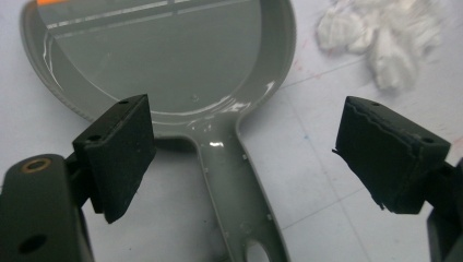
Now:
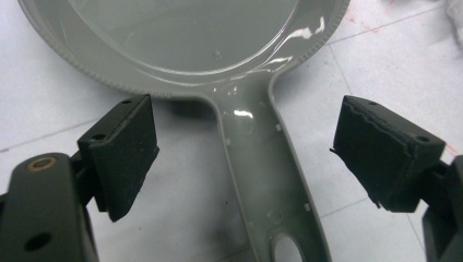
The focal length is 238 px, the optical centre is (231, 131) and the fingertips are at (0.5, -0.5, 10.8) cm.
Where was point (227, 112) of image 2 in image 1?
[204, 145]
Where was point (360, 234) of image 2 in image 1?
[315, 240]
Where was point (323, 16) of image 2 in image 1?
[278, 65]
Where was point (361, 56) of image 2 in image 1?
[309, 97]
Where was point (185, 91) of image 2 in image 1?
[167, 129]
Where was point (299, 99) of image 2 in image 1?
[262, 132]
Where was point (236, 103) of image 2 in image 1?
[211, 137]
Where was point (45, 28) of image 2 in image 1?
[48, 80]
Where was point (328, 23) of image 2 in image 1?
[281, 70]
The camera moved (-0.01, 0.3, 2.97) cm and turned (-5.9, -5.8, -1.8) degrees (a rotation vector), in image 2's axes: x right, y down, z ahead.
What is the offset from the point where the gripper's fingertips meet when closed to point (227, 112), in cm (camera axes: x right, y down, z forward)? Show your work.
Same point in image 1: (204, 145)
Lens distortion: small
With the camera's turn undone = (204, 145) rotated by (5.9, 5.8, 1.8) degrees = (228, 120)
Disparity in y = 120 - 112 = 8 px, too small to triangulate
Estimated depth: about 10.1 cm
Right of the camera = (x - centre x) * depth / focal length = (227 - 231) * 10.1 / 238 = -0.2 cm
Down from the camera = (y - centre y) * depth / focal length = (112 - 131) * 10.1 / 238 = -0.8 cm
From the fingertips = (right, down, depth) - fingertips = (-0.2, -0.8, 10.1) - (0.5, -0.5, 10.8) = (-0.7, -0.3, -0.7) cm
Would the fingertips close on that exact spot? yes
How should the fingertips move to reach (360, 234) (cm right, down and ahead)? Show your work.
Same point in image 1: (315, 240)
Lens distortion: small
With the camera's turn undone = (315, 240) rotated by (5.9, 5.8, 1.8) degrees = (336, 218)
Disparity in x = 336 - 360 = -24 px
Pixels from centre = 336 - 231 = 105 px
Depth = (focal length * move right - pixels from centre * move ahead) / disparity = (238 * (-0.01) - 105 * 2.97) / (-24) = (-2.38 - 311.85) / (-24) = -314.23 / (-24) = 13.1 cm
Right of the camera = (x - centre x) * depth / focal length = (360 - 231) * 13.1 / 238 = 7.1 cm
Down from the camera = (y - centre y) * depth / focal length = (234 - 131) * 13.1 / 238 = 5.7 cm
From the fingertips = (right, down, depth) - fingertips = (7.1, 5.7, 13.1) - (0.5, -0.5, 10.8) = (6.6, 6.2, 2.3) cm
Would the fingertips close on that exact spot? no
